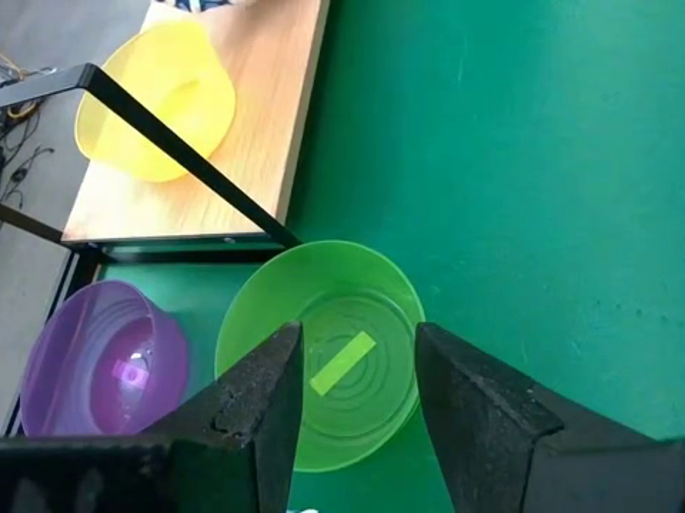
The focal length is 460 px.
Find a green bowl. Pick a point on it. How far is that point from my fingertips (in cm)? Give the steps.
Where the fingertips would meet: at (360, 341), depth ≈ 11.0 cm
Green bowl: at (331, 285), depth ≈ 28.5 cm
Ahead = object depth - fingertip depth = 28.5 - 11.0 = 17.5 cm
Right of the fingertips ≈ -0.2 cm
Down from the fingertips ≈ -0.4 cm
Straight-line distance = sqrt(ahead^2 + right^2 + down^2) = sqrt(17.5^2 + (-0.2)^2 + (-0.4)^2) = 17.5 cm
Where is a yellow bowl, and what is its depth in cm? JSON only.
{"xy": [163, 66], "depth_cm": 36.0}
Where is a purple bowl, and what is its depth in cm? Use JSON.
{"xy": [106, 369], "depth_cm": 34.6}
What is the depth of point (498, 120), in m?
0.292
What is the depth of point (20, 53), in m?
2.678
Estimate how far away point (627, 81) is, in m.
0.265
